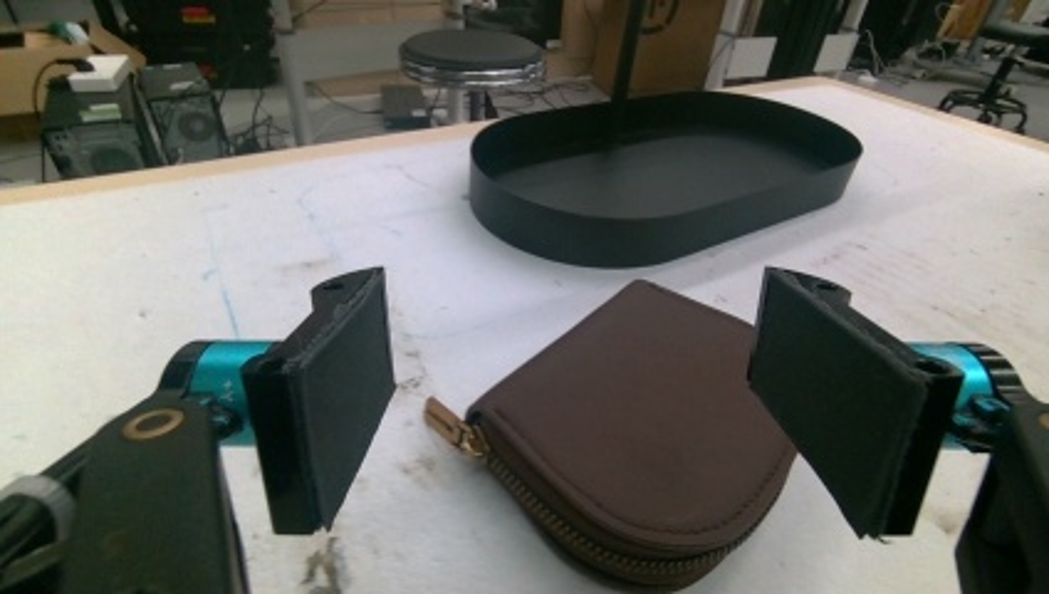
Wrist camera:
Give me the width of the brown pouch at (624, 434), please. Tell me briefly.
Answer: About 8.3 cm.
